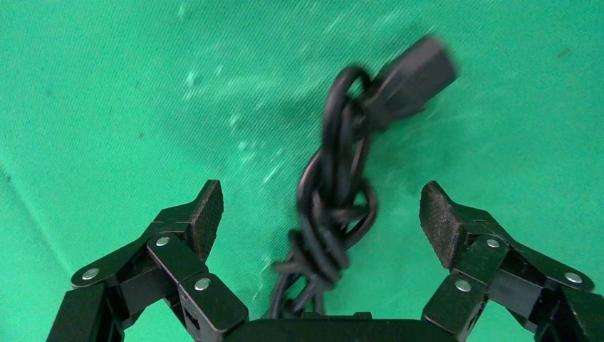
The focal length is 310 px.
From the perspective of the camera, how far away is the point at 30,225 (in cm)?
21.4

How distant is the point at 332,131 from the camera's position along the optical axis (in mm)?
132

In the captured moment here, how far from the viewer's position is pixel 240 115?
0.163 metres

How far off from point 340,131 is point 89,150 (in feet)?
0.498

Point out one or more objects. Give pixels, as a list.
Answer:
- power cord (331,206)

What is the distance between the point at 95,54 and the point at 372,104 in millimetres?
141

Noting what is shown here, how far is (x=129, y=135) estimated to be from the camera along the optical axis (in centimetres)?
17.6

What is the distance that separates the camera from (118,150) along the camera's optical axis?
0.593 ft

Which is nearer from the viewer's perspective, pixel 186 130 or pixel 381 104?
pixel 381 104

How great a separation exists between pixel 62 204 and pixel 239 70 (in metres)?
0.155

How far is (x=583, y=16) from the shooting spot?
13.0cm

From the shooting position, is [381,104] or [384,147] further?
[384,147]

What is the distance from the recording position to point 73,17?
15.0 centimetres

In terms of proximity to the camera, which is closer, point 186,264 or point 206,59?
point 186,264

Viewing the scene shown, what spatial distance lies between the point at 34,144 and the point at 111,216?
0.060 meters

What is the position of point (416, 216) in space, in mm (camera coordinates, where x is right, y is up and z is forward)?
(66, -24, 181)

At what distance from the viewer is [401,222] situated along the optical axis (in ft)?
0.604

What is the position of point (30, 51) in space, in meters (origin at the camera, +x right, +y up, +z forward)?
(-0.141, 0.064, 0.160)
